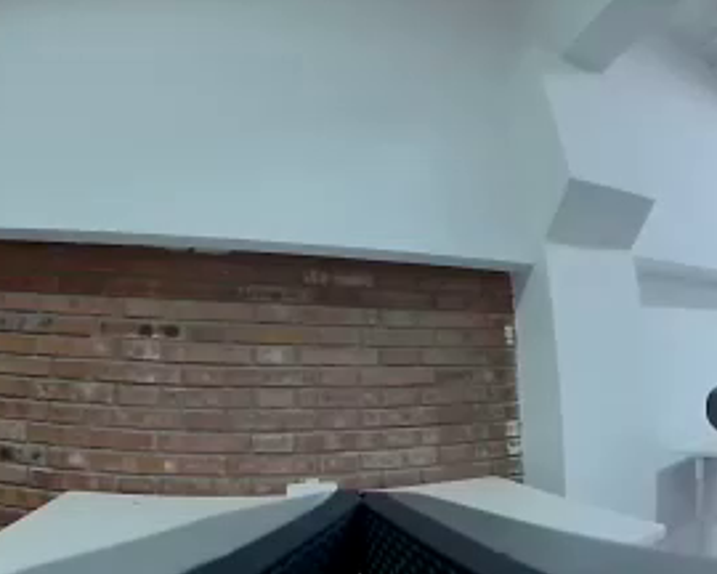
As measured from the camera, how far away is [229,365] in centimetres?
99.1

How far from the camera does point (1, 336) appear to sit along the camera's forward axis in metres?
0.84

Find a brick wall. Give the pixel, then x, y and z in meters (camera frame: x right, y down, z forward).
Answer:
(70, 373), at (-0.734, 0.216, 0.873)

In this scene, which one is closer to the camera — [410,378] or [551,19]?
[410,378]

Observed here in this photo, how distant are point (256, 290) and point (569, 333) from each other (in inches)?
34.97

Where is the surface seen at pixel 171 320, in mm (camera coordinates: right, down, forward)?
(-486, 84, 978)

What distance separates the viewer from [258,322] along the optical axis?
1.04 m

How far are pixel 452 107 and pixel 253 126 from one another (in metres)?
0.63

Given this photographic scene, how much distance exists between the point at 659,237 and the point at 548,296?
2.270ft

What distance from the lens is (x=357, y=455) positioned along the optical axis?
101.8 cm

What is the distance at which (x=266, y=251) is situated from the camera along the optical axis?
1.01 m

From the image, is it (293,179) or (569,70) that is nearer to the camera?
(293,179)

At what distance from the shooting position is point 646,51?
5.660ft

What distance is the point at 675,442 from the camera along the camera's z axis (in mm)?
1267

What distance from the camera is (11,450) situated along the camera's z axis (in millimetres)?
779

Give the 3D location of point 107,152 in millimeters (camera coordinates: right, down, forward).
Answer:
(-638, -349, 899)

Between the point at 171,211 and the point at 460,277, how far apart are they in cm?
85.3
